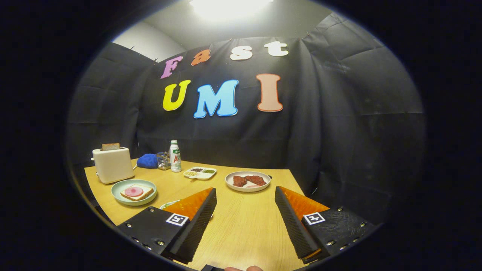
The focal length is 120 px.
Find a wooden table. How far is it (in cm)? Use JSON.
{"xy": [245, 229], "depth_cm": 21.7}
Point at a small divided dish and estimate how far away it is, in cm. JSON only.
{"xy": [200, 172], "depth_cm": 61.4}
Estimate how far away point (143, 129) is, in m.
0.956
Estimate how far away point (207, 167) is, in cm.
77.6
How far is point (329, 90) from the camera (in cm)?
57.7
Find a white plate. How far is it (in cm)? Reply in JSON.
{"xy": [264, 186], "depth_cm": 45.3}
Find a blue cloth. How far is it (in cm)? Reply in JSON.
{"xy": [147, 160], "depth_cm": 59.8}
